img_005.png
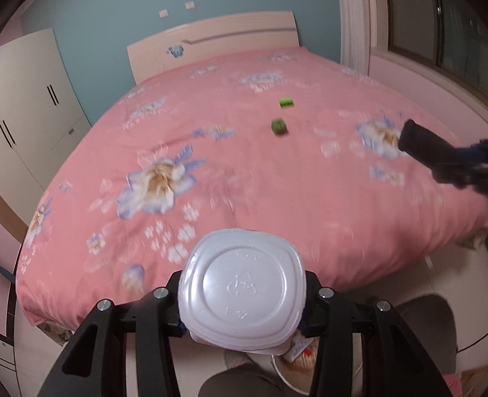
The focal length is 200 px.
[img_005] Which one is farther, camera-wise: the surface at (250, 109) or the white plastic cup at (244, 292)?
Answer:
the surface at (250, 109)
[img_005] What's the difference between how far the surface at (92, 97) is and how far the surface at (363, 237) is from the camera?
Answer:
143.6 cm
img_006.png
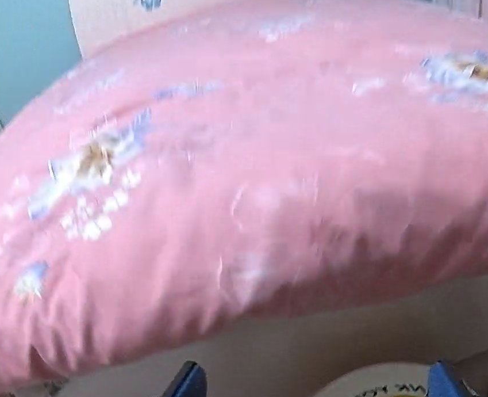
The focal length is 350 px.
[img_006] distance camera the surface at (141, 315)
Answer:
25.4 cm
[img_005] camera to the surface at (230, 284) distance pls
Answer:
6.1 cm
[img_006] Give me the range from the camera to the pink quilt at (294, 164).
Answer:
28.3 cm
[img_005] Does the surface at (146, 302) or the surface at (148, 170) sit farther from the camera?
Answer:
the surface at (148, 170)
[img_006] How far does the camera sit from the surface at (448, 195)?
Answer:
24.4 cm
